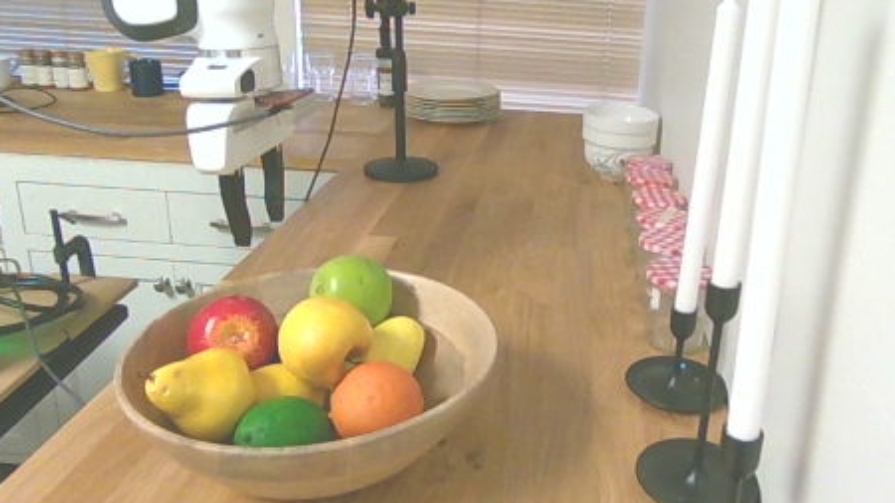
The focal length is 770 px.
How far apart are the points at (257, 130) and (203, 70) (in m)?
0.093
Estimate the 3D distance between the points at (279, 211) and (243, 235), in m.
0.088
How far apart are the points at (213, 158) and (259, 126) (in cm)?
9.5
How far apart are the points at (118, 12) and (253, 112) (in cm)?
17.0
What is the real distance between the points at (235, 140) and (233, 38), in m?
0.110
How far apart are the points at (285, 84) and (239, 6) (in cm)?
15.3
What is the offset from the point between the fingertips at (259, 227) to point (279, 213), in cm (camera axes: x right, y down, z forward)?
1.3, -1.7, 3.5
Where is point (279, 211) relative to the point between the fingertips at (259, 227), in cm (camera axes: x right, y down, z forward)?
1.4, -1.9, 3.5
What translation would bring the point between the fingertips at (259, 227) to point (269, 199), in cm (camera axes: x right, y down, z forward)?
0.2, -3.4, 3.1
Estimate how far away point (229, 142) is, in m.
0.832
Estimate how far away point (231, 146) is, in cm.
83.7
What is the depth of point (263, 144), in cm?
91.4
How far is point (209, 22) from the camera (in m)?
0.839
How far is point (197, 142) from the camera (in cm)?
81.9
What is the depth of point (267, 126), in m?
0.925
